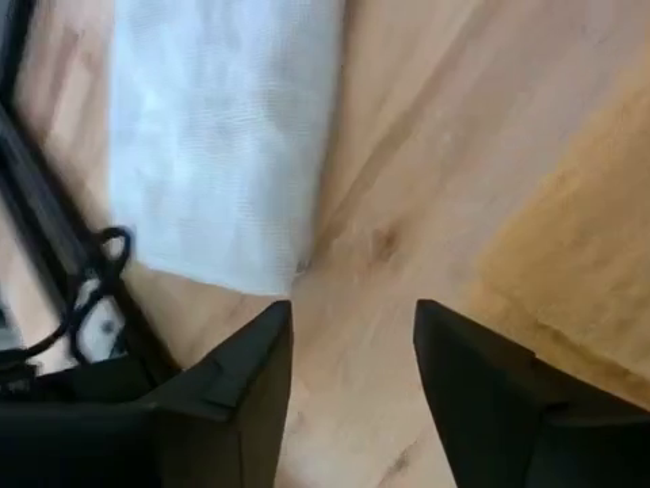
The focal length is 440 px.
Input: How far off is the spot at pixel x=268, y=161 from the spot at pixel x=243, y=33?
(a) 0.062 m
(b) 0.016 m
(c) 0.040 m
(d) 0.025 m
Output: a
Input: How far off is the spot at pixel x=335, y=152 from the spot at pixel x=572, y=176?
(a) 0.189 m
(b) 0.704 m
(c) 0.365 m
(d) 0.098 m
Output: d
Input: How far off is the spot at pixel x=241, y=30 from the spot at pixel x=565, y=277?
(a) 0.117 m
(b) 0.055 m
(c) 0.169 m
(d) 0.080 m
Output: c
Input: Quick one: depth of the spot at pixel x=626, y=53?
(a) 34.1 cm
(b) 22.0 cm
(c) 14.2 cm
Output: c
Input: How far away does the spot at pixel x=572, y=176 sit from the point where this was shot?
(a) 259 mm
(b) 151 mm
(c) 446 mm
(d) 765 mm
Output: b
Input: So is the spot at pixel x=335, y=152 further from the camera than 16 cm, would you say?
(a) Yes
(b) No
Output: a
